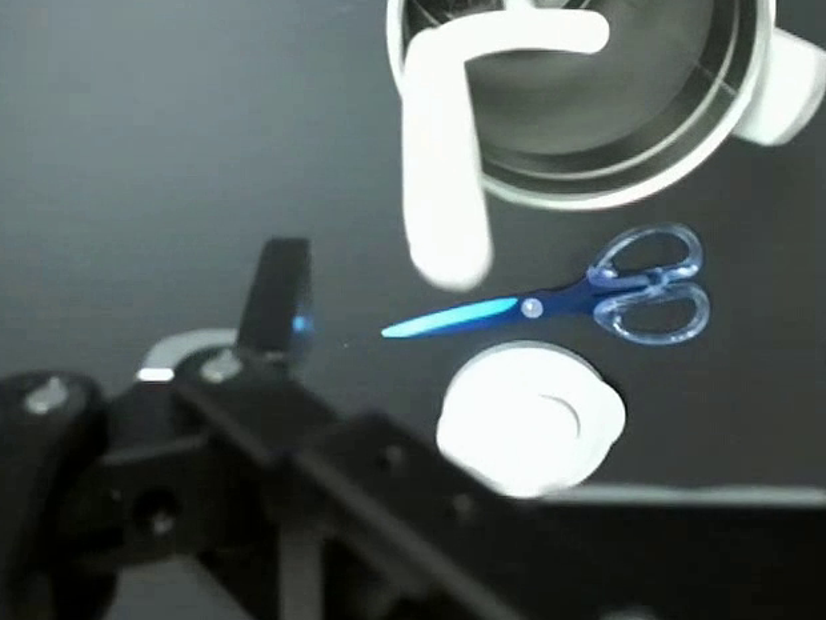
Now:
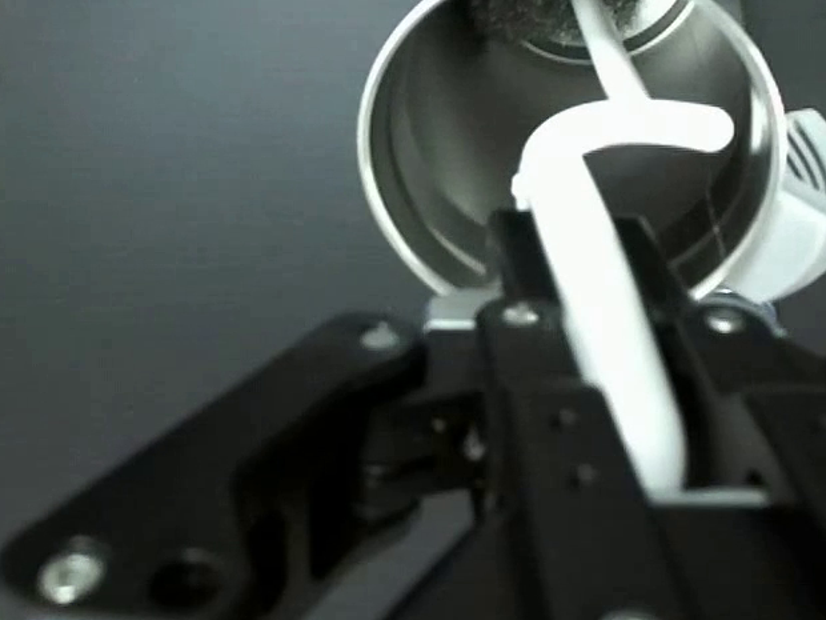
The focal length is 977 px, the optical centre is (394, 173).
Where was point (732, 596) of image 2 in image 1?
on the gripper
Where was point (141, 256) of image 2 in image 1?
[92, 364]
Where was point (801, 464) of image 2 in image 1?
on the gripper
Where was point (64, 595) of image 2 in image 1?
on the gripper
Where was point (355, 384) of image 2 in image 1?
on the gripper
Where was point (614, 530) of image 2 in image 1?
on the gripper
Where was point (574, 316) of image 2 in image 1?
moved
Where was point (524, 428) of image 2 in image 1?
on the gripper
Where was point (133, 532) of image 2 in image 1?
on the gripper
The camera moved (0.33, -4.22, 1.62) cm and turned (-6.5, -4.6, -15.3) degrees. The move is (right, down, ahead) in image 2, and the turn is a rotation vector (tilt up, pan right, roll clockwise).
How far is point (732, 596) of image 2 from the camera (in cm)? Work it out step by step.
In image 1: it moves with the camera, so can't triangulate
Depth by eye: about 8.4 cm
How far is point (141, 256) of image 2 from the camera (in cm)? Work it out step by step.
In image 1: (92, 364)
Lens distortion: small
With the camera's turn undone = (92, 364) rotated by (6.5, 4.6, 15.3) degrees = (154, 176)
Parallax in y = 176 - 256 = -80 px
Pixels from centre = 176 - 173 = 3 px
Depth = (focal length * move down - pixels from centre * move ahead) / parallax = (977 * (-4.22) - 3 * 1.62) / (-80) = (-4122.94 - 4.86) / (-80) = -4127.8 / (-80) = 51.6 cm
